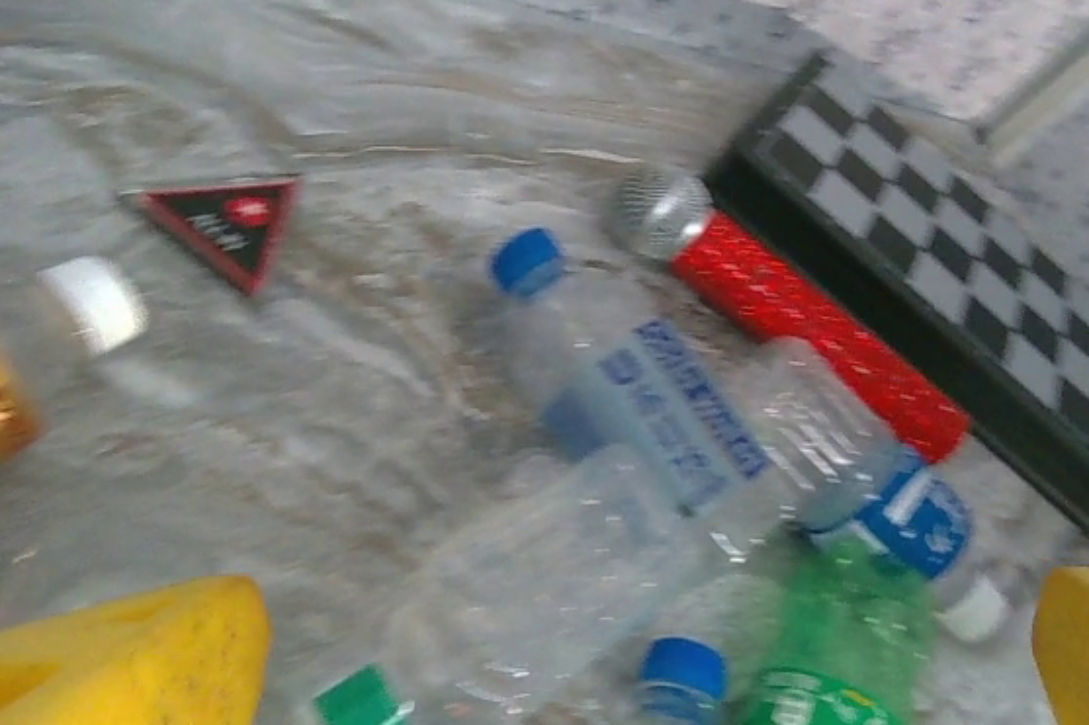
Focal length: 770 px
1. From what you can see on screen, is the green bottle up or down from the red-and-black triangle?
Down
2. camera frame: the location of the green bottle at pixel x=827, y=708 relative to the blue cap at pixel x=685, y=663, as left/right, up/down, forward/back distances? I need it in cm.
Right by 4.9 cm, then down by 1.4 cm, then back by 0.4 cm
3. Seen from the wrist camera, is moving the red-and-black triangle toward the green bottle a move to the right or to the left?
Right
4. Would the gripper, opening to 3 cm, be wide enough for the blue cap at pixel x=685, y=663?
Yes
